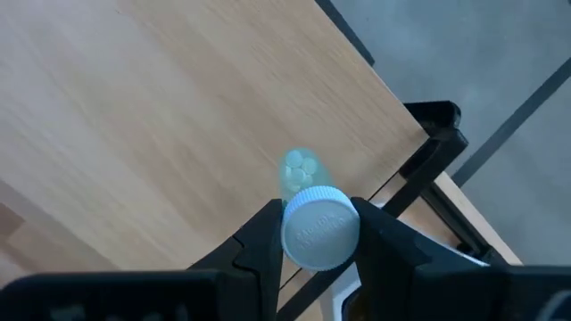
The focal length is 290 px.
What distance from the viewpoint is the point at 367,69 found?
17.9cm

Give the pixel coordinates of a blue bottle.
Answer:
(303, 181)

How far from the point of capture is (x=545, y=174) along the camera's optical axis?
1.35 metres

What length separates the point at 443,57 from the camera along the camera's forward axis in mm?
1188

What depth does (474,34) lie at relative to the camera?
3.927ft

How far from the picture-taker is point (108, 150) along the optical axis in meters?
0.16

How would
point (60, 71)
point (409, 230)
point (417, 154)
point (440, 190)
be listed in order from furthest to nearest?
point (440, 190), point (417, 154), point (60, 71), point (409, 230)

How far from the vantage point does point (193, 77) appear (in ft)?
0.54

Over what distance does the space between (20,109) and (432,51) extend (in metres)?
1.32

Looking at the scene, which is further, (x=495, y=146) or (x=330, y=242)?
(x=495, y=146)

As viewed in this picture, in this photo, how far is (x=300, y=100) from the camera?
176 millimetres

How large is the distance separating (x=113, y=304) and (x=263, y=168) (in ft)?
0.47

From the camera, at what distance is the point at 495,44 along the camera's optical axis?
121.8cm

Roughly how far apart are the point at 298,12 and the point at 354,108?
0.216ft

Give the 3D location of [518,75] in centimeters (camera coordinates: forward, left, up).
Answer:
(125.4, -99.7, 37.4)

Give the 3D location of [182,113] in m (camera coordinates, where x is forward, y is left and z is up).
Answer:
(0.167, 0.063, 0.027)

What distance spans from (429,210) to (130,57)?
35.1 cm

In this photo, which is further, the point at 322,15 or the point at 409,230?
the point at 322,15
